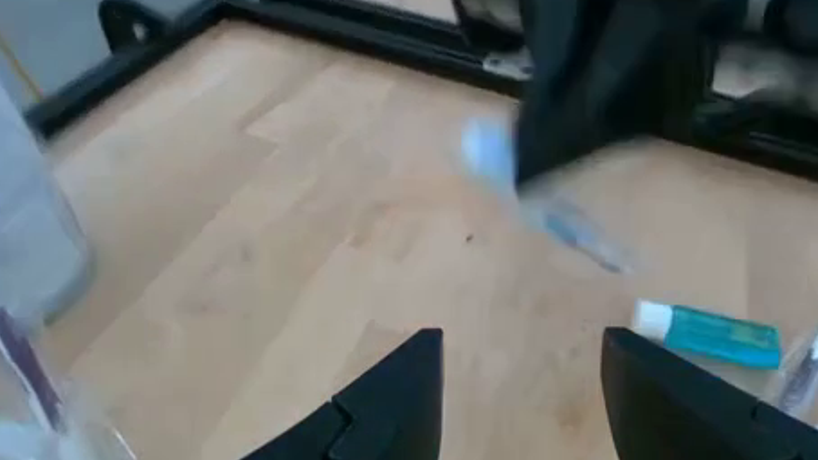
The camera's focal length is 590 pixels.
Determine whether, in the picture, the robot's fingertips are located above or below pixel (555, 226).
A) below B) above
A
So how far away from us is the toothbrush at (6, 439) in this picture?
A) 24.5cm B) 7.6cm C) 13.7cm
A
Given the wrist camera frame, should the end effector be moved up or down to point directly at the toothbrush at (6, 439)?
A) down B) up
A
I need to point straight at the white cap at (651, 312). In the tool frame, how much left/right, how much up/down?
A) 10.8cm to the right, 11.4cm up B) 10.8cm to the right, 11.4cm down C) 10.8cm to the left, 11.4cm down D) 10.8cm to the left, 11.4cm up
B
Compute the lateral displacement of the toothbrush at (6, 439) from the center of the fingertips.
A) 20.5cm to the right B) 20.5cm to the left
B
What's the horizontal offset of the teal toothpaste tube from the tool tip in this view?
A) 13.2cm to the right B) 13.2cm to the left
A
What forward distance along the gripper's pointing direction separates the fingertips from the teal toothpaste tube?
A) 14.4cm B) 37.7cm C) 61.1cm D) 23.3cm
D
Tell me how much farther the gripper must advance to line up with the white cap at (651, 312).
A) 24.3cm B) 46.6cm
A
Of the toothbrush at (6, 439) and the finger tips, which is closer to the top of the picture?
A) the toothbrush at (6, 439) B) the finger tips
B
